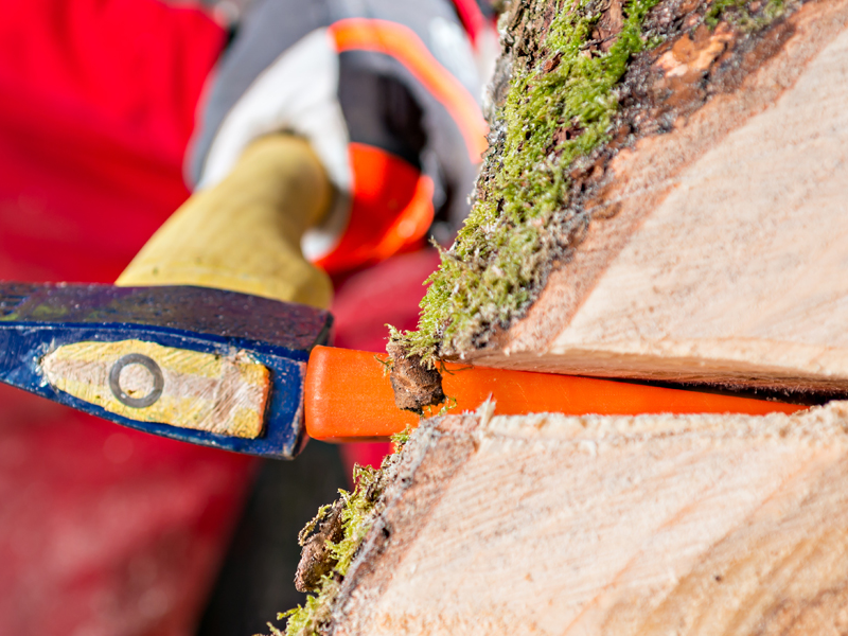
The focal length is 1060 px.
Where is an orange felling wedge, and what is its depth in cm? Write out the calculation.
Location: (467, 387)
Edges: (307, 394), (807, 407)
Apparent size = sqrt((807 - 307)^2 + (407 - 394)^2) = 500 px
Actual size ≈ 14.5 cm
Distance from the camera = focal length * actual size / apparent size = 1060 * 14.5 / 500 = 30.7 cm
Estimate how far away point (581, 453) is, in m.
0.264
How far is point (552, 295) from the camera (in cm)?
26.5
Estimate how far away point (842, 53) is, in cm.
25.2
